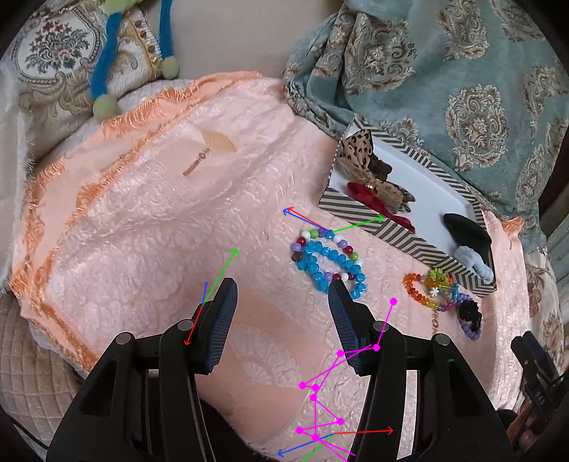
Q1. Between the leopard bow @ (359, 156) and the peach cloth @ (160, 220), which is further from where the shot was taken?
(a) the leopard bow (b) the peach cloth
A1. a

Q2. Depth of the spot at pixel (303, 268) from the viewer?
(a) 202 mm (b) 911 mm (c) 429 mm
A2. a

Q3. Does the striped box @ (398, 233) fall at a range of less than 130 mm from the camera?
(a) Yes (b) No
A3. b

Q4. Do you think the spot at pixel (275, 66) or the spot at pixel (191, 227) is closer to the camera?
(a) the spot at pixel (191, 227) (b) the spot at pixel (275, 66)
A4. a

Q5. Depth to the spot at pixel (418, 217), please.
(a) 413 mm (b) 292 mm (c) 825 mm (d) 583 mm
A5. b

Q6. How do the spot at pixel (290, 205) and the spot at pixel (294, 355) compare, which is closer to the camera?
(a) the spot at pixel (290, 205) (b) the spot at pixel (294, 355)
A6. b

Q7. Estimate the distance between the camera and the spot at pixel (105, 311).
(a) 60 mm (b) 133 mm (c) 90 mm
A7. b

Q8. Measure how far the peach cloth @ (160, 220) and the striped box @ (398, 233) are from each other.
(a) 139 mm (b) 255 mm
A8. b

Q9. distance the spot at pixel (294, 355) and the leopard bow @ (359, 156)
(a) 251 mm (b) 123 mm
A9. a

